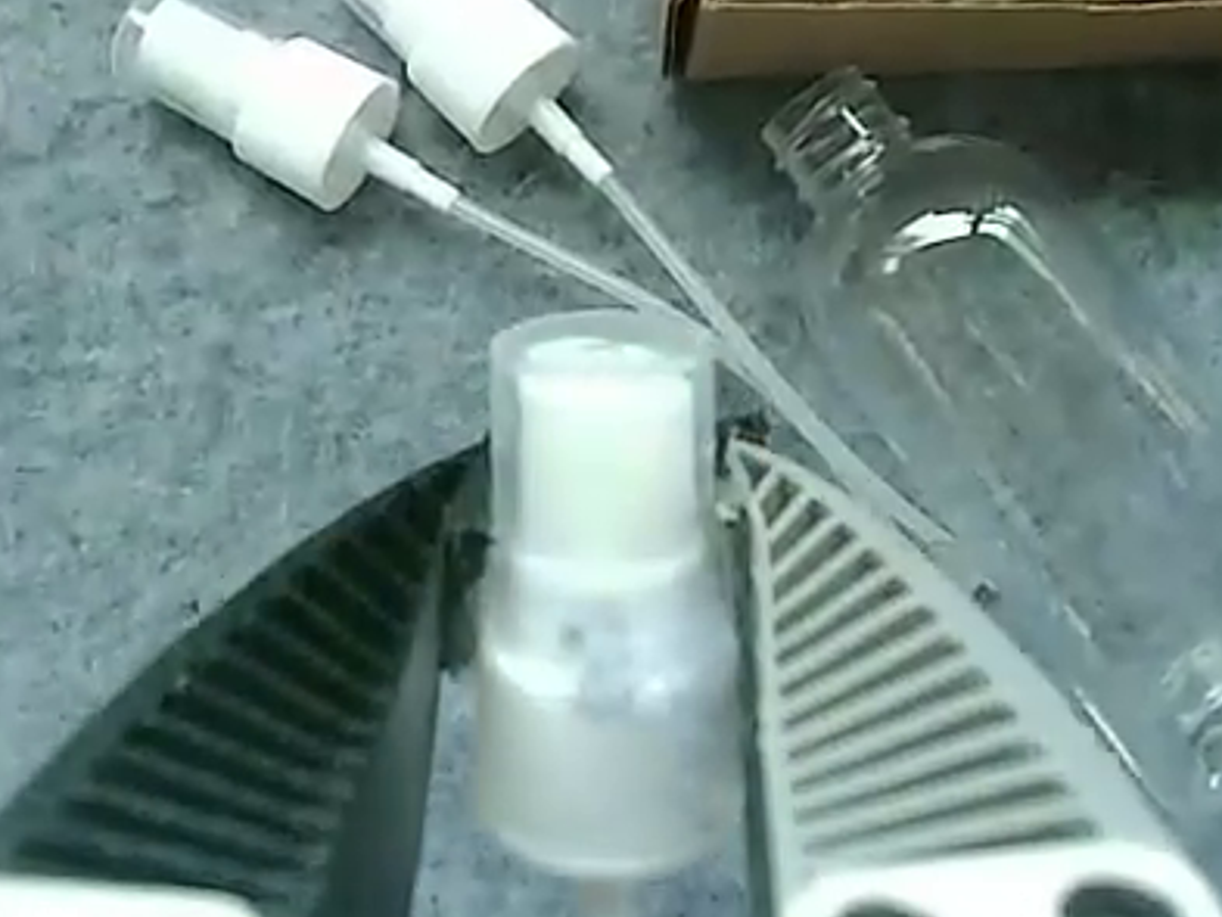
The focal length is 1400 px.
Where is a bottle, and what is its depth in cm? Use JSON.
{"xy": [1211, 620], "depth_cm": 21.5}
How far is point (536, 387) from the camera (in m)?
0.123
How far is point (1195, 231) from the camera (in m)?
0.223
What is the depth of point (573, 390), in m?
0.121
